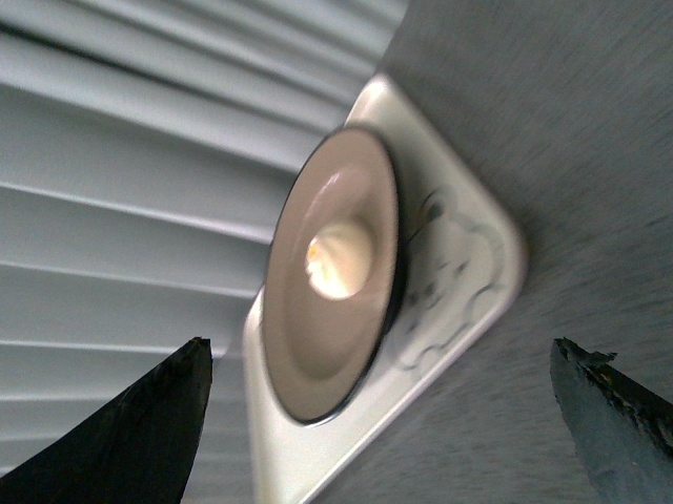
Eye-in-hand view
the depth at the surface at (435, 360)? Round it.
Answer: Approx. 0.26 metres.
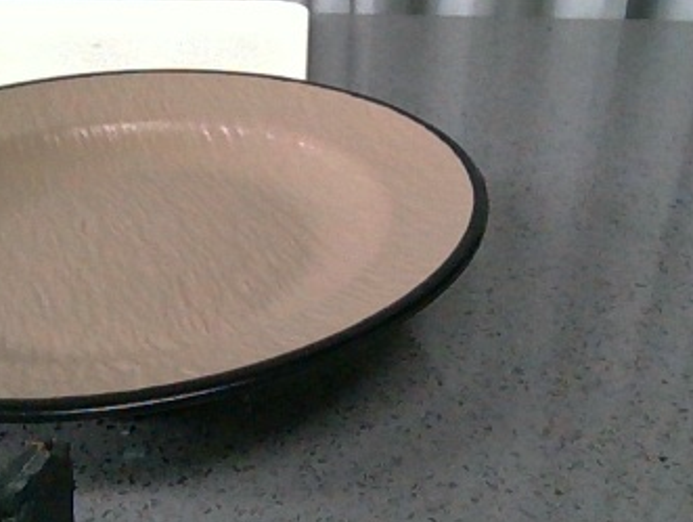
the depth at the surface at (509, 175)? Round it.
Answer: Approx. 0.40 metres.
